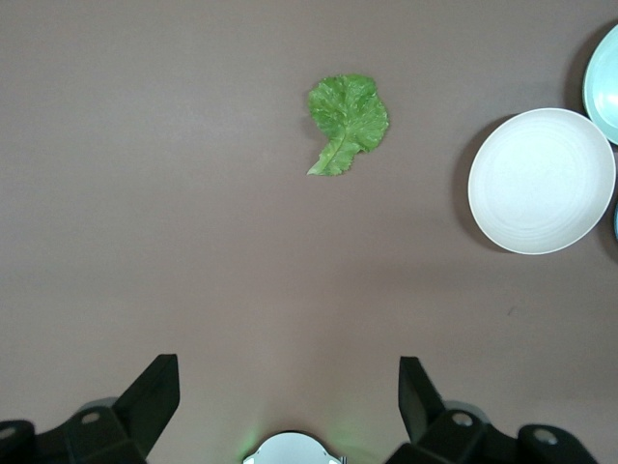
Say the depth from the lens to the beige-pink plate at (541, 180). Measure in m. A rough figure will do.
0.59 meters
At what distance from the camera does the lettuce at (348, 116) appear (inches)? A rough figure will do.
23 inches
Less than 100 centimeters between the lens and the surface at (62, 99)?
yes
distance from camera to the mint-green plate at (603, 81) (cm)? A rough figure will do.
56 centimeters
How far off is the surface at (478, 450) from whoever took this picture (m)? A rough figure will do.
0.09 meters
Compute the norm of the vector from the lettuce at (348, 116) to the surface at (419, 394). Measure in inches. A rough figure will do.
20 inches
